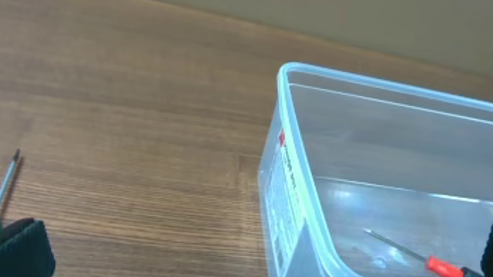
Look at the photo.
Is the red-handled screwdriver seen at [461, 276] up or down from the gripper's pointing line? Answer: Down.
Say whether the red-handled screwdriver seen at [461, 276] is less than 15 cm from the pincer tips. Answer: No.
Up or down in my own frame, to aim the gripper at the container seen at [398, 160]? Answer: Down.
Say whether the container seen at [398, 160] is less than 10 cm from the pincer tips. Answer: No.
